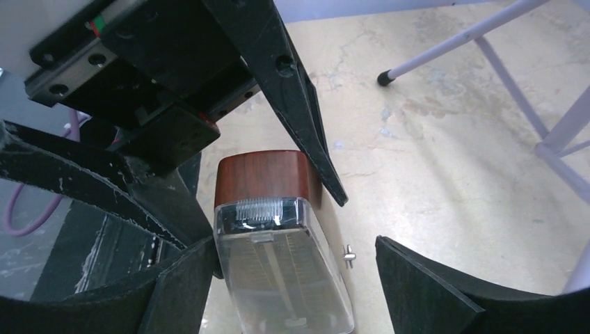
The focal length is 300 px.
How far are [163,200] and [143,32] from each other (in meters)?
0.084

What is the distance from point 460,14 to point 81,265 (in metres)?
0.721

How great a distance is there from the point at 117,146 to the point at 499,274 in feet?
1.089

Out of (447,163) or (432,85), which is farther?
(432,85)

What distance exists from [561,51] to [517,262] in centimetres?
40.7

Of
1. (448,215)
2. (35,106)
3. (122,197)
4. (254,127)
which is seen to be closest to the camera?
(122,197)

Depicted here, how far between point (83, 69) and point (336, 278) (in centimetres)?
14.0

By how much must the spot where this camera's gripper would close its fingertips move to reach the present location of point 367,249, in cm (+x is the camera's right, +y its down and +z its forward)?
(7.0, 4.5, 16.2)

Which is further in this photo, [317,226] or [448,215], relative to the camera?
[448,215]

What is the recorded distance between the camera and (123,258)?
0.314m

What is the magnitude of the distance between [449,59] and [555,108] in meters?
0.166

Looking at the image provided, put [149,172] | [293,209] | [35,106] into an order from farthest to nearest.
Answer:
[35,106] > [149,172] > [293,209]

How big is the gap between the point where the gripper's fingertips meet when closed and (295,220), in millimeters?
35

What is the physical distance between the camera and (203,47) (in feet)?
0.429

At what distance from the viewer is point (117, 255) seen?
0.315 meters

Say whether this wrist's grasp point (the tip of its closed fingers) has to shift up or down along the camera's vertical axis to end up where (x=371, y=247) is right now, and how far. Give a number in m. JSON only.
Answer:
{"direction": "down", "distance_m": 0.043}

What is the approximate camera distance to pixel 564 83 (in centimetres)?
44.0

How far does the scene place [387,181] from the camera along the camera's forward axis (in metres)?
0.357

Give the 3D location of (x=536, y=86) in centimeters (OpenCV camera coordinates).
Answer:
(34.8, -12.4, 44.1)

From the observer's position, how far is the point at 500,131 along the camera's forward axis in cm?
39.2

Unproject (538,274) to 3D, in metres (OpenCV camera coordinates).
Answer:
(0.225, 0.098, 0.282)

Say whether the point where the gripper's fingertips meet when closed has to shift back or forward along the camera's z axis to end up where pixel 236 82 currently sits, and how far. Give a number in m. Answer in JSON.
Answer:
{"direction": "forward", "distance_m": 0.034}

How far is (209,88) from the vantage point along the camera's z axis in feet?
0.586

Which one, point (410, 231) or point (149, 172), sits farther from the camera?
point (410, 231)

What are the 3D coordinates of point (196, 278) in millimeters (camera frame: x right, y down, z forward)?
(-40, 41, 115)

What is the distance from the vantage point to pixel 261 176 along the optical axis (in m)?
0.124

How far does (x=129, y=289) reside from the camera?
7.6 cm
